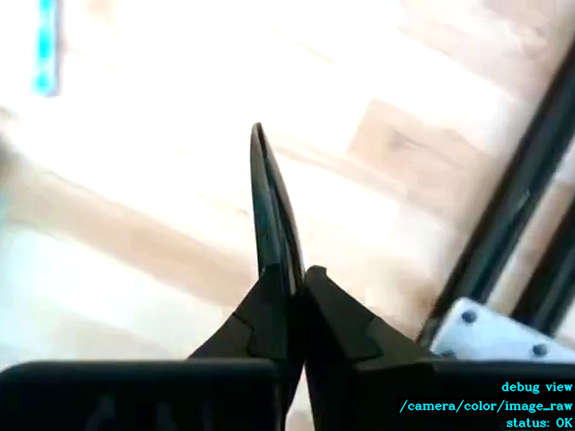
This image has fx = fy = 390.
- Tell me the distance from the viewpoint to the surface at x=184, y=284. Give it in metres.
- 0.259 m.
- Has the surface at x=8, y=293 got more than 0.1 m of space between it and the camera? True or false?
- True.
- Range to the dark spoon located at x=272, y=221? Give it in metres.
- 0.103 m.
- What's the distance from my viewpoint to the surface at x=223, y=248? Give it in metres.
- 0.262 m.
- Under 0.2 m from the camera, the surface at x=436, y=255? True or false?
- False.
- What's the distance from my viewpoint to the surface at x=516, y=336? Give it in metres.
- 0.278 m.
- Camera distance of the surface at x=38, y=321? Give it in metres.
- 0.246 m.
